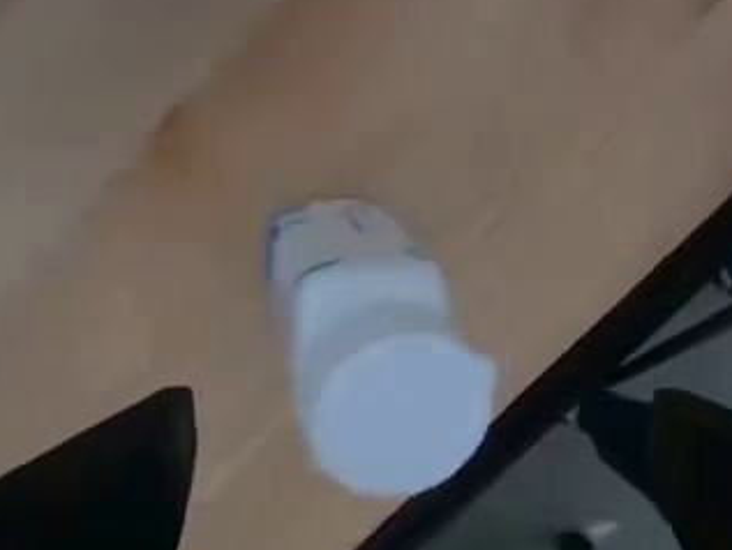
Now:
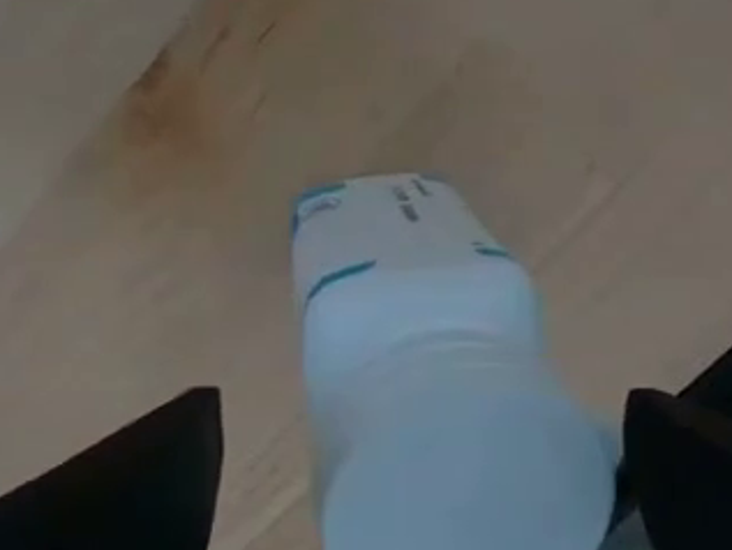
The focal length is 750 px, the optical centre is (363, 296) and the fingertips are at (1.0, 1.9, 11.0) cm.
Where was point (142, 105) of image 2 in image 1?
[161, 139]
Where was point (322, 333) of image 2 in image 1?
[306, 306]
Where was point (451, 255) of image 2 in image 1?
[388, 256]
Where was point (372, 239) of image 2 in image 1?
[334, 244]
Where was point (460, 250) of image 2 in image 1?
[394, 253]
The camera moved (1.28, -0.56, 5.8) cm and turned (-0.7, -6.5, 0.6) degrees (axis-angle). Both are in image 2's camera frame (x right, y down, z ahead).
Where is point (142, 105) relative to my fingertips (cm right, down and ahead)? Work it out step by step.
Match in image 1: (161, 139)
Lens distortion: small
Without the rotation = (161, 139) rotated by (0.7, 6.5, -0.6) degrees = (248, 135)
Disparity in x = 248 − 142 = 106 px
Pixels from centre = 248 − 363 = -115 px
Depth = (focal length × move right − pixels from centre × move ahead) ÷ disparity = (750 × 1.28 − (-115) × 5.8) ÷ 106 = (960 − (-667)) ÷ 106 = 1627 ÷ 106 = 15.3 cm
Right of the camera = (x − centre x) × depth ÷ focal length = (142 − 363) × 15.3 ÷ 750 = -4.5 cm
Down from the camera = (y − centre y) × depth ÷ focal length = (105 − 296) × 15.3 ÷ 750 = -3.9 cm
Offset = (right, down, depth) − fingertips = (-4.5, -3.9, 15.3) − (1.0, 1.9, 11.0) = (-5.5, -5.8, 4.3) cm
Between the fingers? no
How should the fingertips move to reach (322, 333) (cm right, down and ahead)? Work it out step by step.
Match in image 1: (306, 306)
Lens distortion: small
Without the rotation = (306, 306) rotated by (0.7, 6.5, -0.6) degrees = (391, 297)
Disparity in x = 391 − 322 = 69 px
Pixels from centre = 391 − 363 = 28 px
Depth = (focal length × move right − pixels from centre × move ahead) ÷ disparity = (750 × 1.28 − 28 × 5.8) ÷ 69 = (960 − 162.4) ÷ 69 = 797.6 ÷ 69 = 11.6 cm
Right of the camera = (x − centre x) × depth ÷ focal length = (322 − 363) × 11.6 ÷ 750 = -0.6 cm
Down from the camera = (y − centre y) × depth ÷ focal length = (333 − 296) × 11.6 ÷ 750 = 0.6 cm
Offset = (right, down, depth) − fingertips = (-0.6, 0.6, 11.6) − (1.0, 1.9, 11.0) = (-1.6, -1.3, 0.6) cm
Between the fingers? maybe
